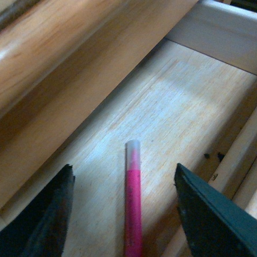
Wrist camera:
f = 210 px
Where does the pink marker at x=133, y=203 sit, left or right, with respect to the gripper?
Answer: right
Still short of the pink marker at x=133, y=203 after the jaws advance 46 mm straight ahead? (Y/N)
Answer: Y
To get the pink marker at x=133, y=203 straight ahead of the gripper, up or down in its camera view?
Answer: down
